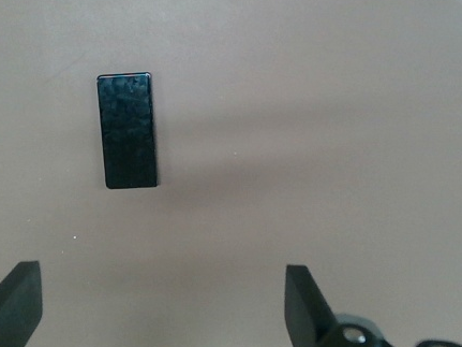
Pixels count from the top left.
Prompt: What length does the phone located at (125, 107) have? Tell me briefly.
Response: The real-world length of the phone located at (125, 107) comes to approximately 155 millimetres.

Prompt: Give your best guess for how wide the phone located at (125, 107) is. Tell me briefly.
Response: The width across the phone located at (125, 107) works out to 73 millimetres.

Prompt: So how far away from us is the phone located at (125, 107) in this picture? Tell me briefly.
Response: Relative to the camera, the phone located at (125, 107) sits at a depth of 560 millimetres.

